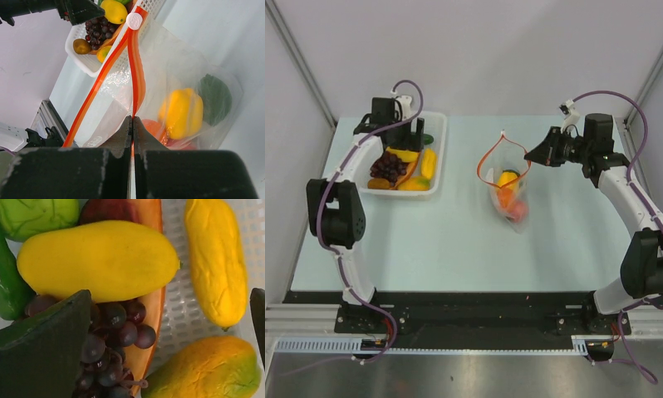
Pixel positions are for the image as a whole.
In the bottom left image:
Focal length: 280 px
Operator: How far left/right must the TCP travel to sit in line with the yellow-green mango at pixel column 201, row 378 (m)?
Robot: 0.023 to the right
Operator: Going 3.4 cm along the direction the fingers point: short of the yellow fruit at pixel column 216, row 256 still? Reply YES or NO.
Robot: YES
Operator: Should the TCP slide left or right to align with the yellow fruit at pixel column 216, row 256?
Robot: right
